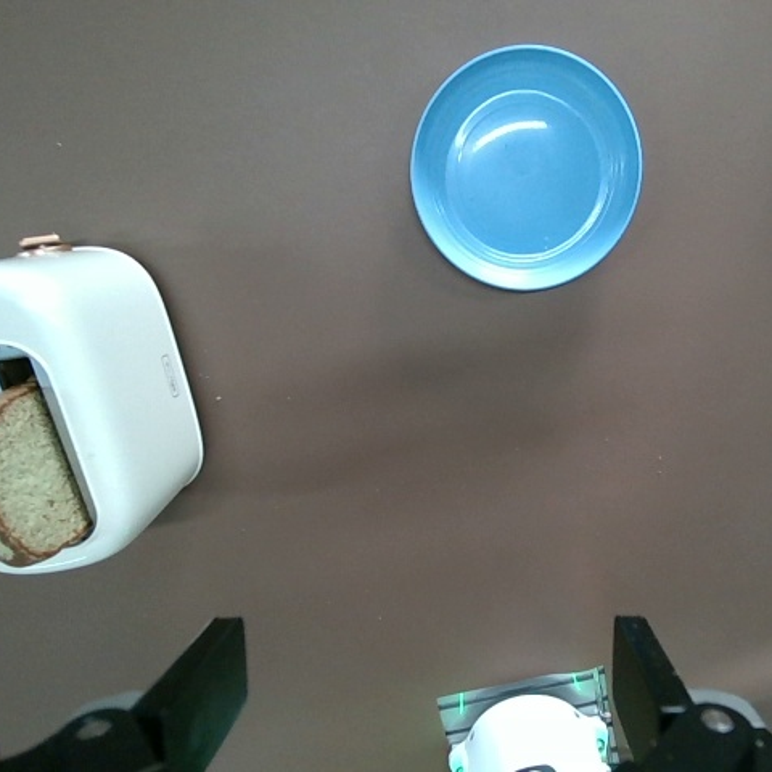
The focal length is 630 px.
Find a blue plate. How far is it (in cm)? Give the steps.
Position in the image: (525, 169)
Opposite edges: (441, 252), (610, 83)
Size in the image = sqrt((610 - 441)^2 + (252 - 83)^2) = 239 px
Actual size: about 19.6 cm
Distance = focal length * actual size / size in the image = 630 * 19.6 / 239 = 51.7 cm
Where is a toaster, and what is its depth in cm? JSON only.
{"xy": [60, 314], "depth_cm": 41.1}
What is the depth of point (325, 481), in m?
0.623
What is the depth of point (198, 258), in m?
0.553
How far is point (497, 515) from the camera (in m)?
0.647
